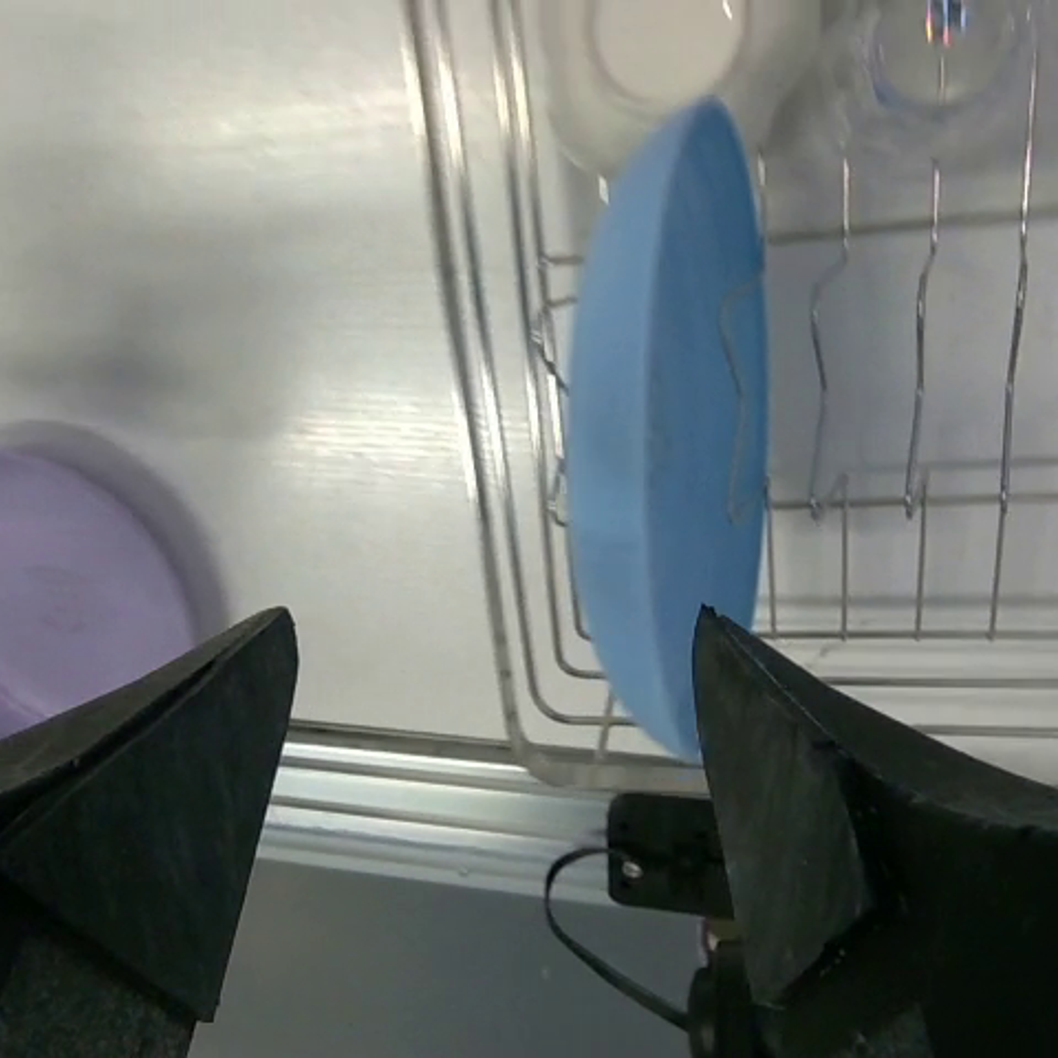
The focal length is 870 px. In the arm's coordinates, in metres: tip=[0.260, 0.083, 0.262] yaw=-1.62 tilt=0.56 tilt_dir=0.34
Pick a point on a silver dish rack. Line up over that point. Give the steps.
Silver dish rack: pixel (459, 331)
Where the gripper would land: (561, 513)
Error right in the image ≈ -0.087 m
Error up in the image ≈ 0.013 m
Image right, in the arm's axes = (cos(yaw), sin(yaw)) = (cos(-1.62), sin(-1.62)) = (-0.049, -0.999)
Image up, in the arm's axes = (-sin(yaw), cos(yaw)) = (0.999, -0.049)
Move = error right * image right + error up * image up = -0.087 * (-0.049, -0.999) + 0.013 * (0.999, -0.049) = (0.017, 0.086) m
Goal = tip + move = (0.260, 0.083) + (0.017, 0.086) = (0.277, 0.169) m
Length of the move = sqrt(0.017^2 + 0.086^2) = 0.088 m
Lined up before moving (within 0.02 m)? 0.088 >= 0.02, so no
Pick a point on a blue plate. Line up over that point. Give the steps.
Blue plate: pixel (671, 486)
Where the gripper would land: (561, 513)
Error right in the image ≈ 0.024 m
Error up in the image ≈ 0.004 m
Image right, in the arm's axes = (cos(yaw), sin(yaw)) = (cos(-1.62), sin(-1.62)) = (-0.049, -0.999)
Image up, in the arm's axes = (-sin(yaw), cos(yaw)) = (0.999, -0.049)
Move = error right * image right + error up * image up = 0.024 * (-0.049, -0.999) + 0.004 * (0.999, -0.049) = (0.003, -0.024) m
Goal = tip + move = (0.260, 0.083) + (0.003, -0.024) = (0.263, 0.059) m
Length of the move = sqrt(0.003^2 + (-0.024)^2) = 0.024 m
Lined up before moving (within 0.02 m)? 0.024 >= 0.02, so no
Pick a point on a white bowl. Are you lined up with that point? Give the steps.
White bowl: pixel (671, 56)
Where the gripper would land: (561, 513)
Error right in the image ≈ 0.009 m
Error up in the image ≈ 0.114 m
Image right, in the arm's axes = (cos(yaw), sin(yaw)) = (cos(-1.62), sin(-1.62)) = (-0.049, -0.999)
Image up, in the arm's axes = (-sin(yaw), cos(yaw)) = (0.999, -0.049)
Move = error right * image right + error up * image up = 0.009 * (-0.049, -0.999) + 0.114 * (0.999, -0.049) = (0.113, -0.015) m
Goal = tip + move = (0.260, 0.083) + (0.113, -0.015) = (0.373, 0.068) m
Length of the move = sqrt(0.113^2 + (-0.015)^2) = 0.114 m
Lined up (within 0.02 m)? 0.114 >= 0.02, so no
